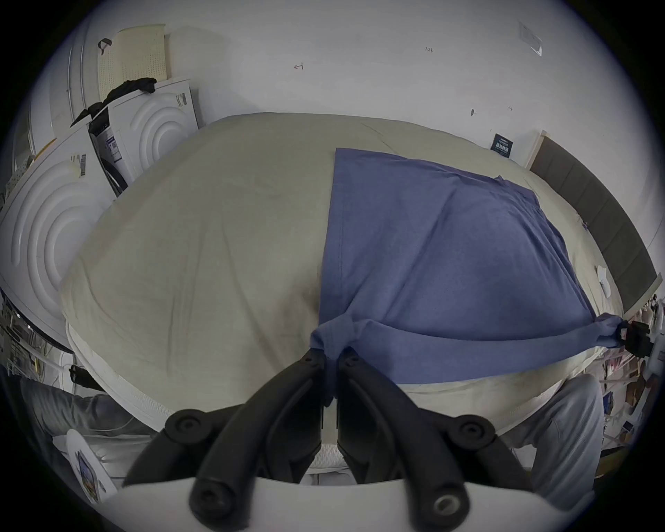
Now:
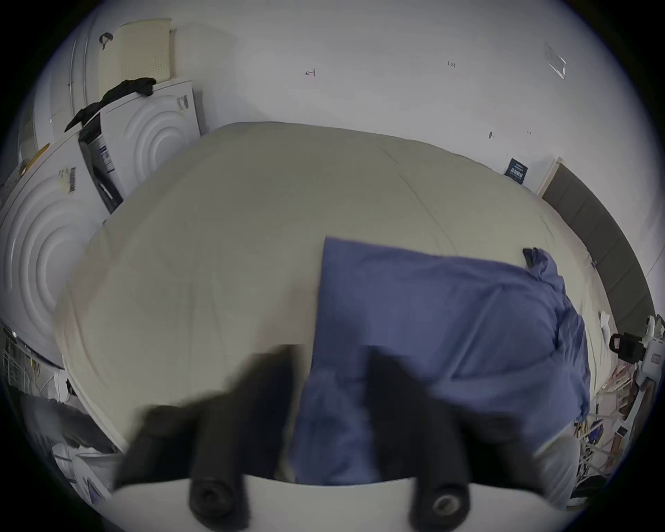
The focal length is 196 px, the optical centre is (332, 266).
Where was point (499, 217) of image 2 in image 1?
[478, 173]
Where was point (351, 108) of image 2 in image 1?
[338, 96]
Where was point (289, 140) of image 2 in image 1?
[283, 123]
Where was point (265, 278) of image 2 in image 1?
[269, 205]
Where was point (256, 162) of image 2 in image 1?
[255, 139]
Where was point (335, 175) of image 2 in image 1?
[325, 143]
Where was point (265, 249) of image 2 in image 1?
[268, 188]
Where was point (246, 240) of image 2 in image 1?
[251, 185]
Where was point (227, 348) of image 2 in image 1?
[233, 254]
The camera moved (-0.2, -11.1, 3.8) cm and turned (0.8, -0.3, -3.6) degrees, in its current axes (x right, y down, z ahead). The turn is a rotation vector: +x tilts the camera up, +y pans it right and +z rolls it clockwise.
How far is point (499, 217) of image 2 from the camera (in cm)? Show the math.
In image 1: (478, 173)
Lens distortion: too large to triangulate
Depth ≈ 41.1 cm
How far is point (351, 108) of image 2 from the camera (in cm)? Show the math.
In image 1: (338, 96)
Lens distortion: too large to triangulate
Depth ≈ 73.9 cm
